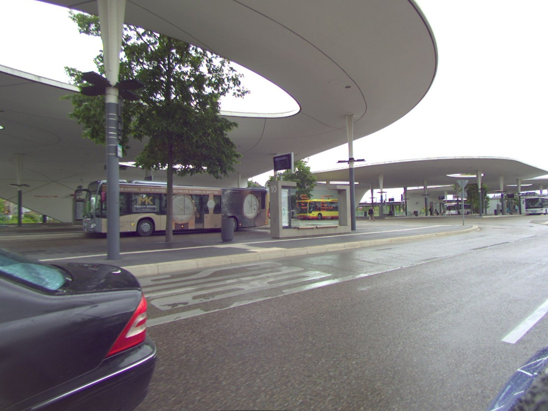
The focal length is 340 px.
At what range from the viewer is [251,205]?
23.6m

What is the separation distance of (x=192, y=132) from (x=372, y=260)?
793 centimetres

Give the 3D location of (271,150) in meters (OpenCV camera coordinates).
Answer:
(-0.32, -5.11, 33.07)

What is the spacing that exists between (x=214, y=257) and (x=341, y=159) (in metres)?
15.1

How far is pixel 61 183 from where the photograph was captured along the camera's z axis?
4107cm

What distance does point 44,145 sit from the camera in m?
27.1

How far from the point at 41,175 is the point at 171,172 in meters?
33.0

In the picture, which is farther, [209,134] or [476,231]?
[476,231]

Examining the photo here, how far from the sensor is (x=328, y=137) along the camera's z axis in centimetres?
2824

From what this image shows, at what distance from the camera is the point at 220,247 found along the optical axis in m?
11.1

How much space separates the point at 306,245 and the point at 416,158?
3913 cm

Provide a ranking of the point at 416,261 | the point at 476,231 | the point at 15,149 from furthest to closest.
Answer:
the point at 15,149 → the point at 476,231 → the point at 416,261

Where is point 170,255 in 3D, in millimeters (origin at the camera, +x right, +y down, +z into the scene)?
(-2714, 1267, 8790)

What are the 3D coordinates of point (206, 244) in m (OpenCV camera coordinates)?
(-2.41, 1.34, 11.90)

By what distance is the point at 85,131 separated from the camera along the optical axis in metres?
14.4

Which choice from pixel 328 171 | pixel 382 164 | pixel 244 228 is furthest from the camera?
pixel 328 171

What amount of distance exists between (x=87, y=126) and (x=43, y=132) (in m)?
13.7

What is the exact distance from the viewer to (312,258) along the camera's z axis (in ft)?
31.7

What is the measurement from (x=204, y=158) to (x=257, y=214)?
11.3 meters

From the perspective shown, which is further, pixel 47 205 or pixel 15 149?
pixel 47 205

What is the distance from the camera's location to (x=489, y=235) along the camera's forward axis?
17732 mm

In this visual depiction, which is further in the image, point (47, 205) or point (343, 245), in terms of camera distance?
point (47, 205)

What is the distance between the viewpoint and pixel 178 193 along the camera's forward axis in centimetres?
1985
